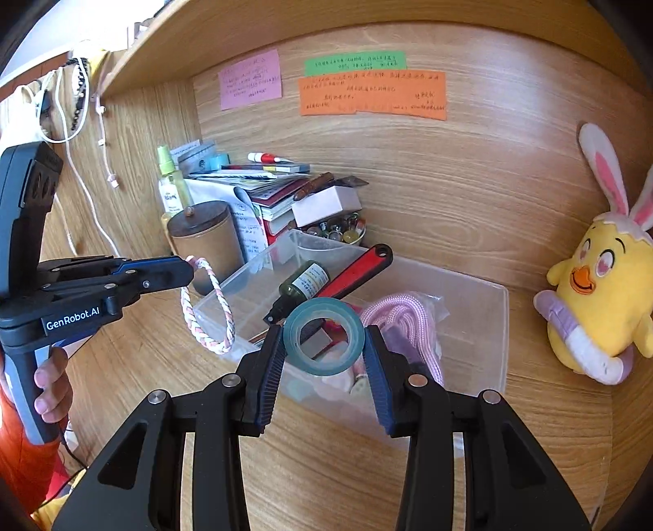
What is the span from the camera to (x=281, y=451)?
171mm

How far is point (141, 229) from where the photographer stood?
15.41 inches

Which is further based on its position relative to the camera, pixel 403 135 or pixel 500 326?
pixel 403 135

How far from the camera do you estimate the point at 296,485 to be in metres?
0.145

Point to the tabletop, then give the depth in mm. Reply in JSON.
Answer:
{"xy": [327, 462], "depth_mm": 162}

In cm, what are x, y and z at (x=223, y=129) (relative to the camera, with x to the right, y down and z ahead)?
(-19.1, -27.7, 40.9)

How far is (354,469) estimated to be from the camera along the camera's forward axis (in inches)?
6.07

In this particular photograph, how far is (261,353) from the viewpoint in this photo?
0.096 meters

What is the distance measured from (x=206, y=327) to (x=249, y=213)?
174mm

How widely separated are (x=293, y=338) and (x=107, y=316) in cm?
10.0

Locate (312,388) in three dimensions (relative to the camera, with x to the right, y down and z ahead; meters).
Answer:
(-0.006, 0.078, 0.156)

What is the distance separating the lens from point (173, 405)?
6.6cm

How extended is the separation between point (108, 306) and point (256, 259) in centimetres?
17.9

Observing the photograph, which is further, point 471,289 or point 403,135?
point 403,135

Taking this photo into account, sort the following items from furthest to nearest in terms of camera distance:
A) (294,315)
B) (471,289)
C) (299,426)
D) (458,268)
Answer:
(458,268) > (471,289) > (299,426) > (294,315)

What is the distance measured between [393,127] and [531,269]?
277 mm

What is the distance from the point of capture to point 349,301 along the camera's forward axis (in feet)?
1.006

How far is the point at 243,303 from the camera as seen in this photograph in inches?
10.38

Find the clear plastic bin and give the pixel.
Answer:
(482,323)
